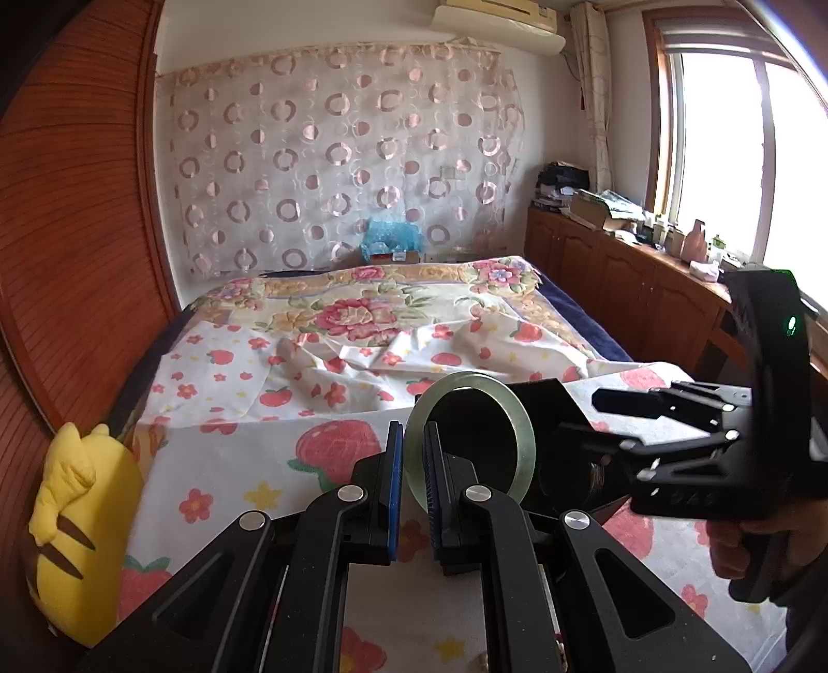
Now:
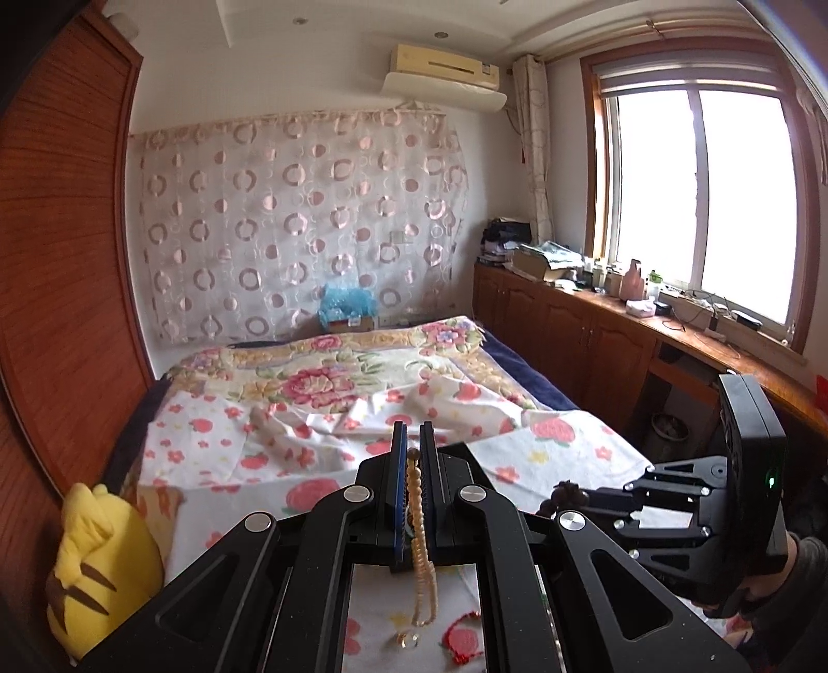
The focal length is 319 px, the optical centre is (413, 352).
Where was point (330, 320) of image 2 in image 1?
[373, 253]
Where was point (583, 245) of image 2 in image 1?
[644, 199]
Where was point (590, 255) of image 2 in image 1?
[651, 210]
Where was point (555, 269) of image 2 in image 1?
[615, 219]
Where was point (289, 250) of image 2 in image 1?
[331, 181]
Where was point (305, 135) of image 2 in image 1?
[349, 66]
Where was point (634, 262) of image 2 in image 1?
[698, 222]
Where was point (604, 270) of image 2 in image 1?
[665, 227]
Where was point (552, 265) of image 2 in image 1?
[613, 214]
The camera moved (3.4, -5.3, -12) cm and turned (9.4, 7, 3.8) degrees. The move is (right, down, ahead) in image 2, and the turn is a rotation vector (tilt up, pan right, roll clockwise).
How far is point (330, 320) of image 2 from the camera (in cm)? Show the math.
In image 1: (373, 253)
Lens distortion: small
With the camera's turn undone = (373, 253) rotated by (-9.4, -7, -3.8) degrees = (330, 311)
Disparity in y = 311 - 320 = -9 px, too small to triangulate
Estimated depth ~ 198.5 cm
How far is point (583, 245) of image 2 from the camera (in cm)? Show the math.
In image 1: (644, 199)
Lens distortion: too large to triangulate
Estimated depth ~ 180.0 cm
